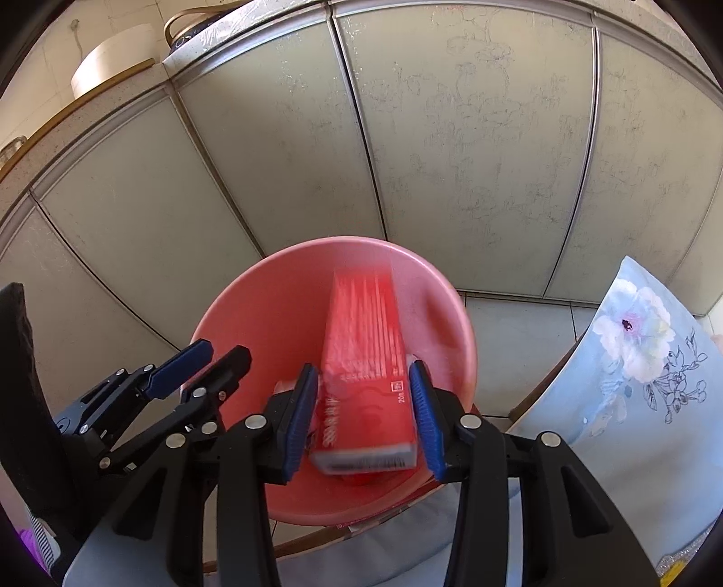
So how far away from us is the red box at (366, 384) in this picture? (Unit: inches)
4.3 in.
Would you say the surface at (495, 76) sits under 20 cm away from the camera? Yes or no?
No.
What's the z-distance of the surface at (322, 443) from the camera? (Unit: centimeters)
9.8 cm.
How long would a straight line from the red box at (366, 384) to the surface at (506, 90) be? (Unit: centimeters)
43.7 cm.
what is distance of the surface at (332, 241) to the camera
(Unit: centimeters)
24.3 cm.
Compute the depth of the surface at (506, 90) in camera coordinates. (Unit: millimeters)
283 mm.
